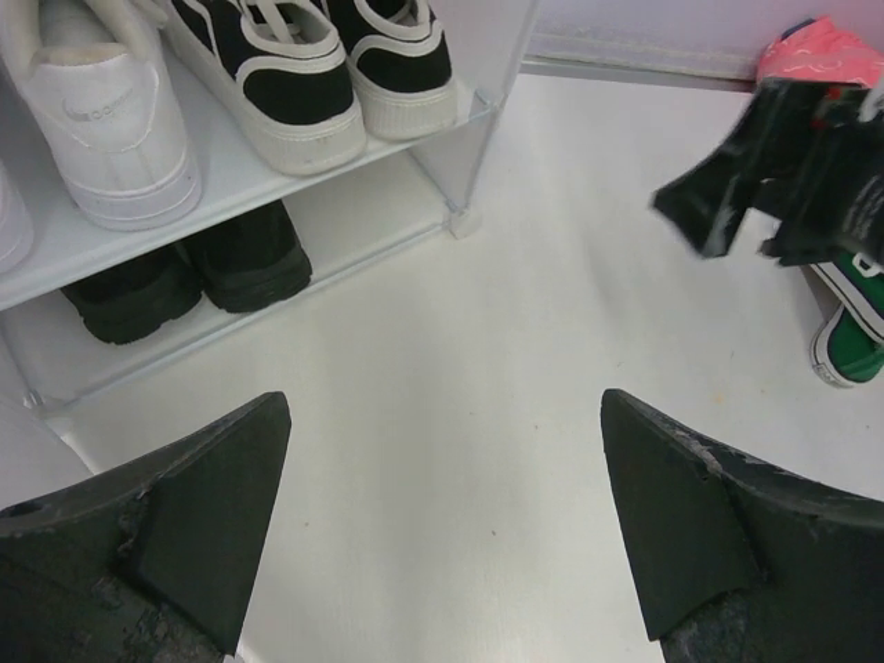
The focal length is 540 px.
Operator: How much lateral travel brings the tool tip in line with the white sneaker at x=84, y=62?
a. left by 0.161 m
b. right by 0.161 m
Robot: a.
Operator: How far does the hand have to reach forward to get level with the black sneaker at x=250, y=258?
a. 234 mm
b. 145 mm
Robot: a.
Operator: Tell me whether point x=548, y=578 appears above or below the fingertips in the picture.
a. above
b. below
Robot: b.
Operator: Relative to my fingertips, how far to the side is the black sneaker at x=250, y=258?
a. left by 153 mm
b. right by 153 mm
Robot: a.
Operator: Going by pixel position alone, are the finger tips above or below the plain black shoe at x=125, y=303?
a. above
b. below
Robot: b.
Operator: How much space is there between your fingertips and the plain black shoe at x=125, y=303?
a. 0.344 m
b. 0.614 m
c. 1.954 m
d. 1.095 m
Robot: a.
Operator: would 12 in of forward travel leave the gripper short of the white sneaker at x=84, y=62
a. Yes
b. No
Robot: b.
